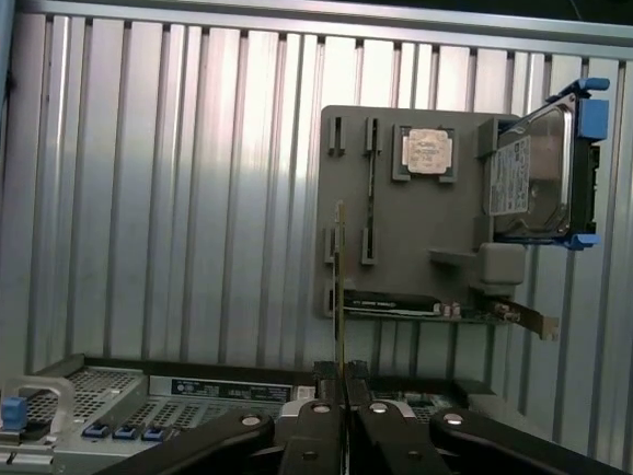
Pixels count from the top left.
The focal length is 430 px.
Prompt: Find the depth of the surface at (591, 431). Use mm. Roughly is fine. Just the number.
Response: 450

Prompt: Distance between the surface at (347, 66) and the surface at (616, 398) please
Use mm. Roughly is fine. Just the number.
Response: 454

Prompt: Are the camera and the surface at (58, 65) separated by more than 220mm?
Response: Yes.

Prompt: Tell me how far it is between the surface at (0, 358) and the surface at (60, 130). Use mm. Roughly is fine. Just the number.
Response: 243

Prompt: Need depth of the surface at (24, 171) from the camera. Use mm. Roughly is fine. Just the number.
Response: 444

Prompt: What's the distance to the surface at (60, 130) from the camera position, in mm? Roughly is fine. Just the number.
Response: 445

